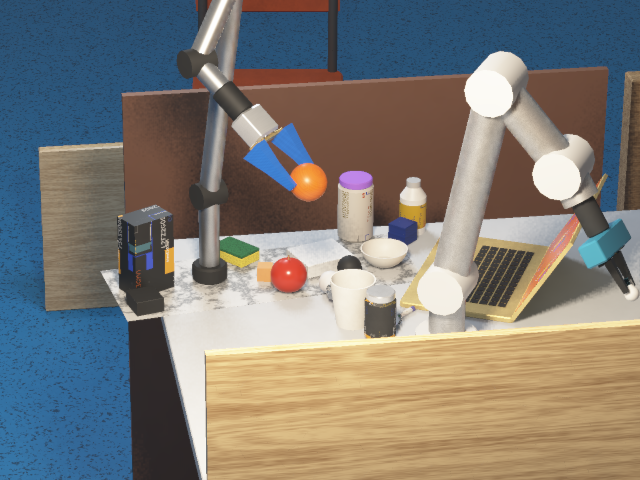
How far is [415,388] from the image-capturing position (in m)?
4.25

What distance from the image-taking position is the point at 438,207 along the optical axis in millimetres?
5803

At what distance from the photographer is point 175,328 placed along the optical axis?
4.97m

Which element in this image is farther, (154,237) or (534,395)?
(154,237)

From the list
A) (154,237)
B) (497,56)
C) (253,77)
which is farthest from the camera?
(253,77)

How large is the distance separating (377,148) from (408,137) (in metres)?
0.07

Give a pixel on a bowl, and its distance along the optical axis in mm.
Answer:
(384, 252), 5262 mm

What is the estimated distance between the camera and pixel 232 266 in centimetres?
521.9

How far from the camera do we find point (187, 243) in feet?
17.44

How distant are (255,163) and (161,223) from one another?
38.0cm

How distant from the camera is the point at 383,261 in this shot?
518.2cm

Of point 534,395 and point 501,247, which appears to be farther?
point 501,247

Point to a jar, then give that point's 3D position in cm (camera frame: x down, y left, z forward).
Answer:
(355, 206), at (-7.0, -7.4, 528.1)

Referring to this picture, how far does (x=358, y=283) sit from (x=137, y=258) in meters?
0.45

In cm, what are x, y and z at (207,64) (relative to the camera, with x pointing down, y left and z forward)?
(-33.3, 21.3, 478.8)

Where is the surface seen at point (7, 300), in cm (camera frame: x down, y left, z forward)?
(17.0, 87.9, 709.6)

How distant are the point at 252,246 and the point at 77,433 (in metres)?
1.36

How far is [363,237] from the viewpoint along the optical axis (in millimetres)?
5316

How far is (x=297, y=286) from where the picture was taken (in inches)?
200.21
